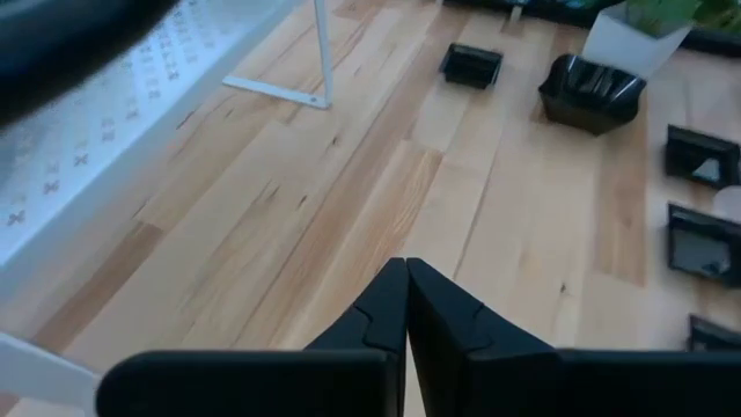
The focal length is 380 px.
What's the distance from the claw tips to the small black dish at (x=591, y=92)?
0.38m

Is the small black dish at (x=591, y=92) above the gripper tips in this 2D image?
yes

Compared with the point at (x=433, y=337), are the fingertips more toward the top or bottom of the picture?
top

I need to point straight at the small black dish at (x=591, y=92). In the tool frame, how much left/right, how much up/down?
0.21m to the right, 0.04m up

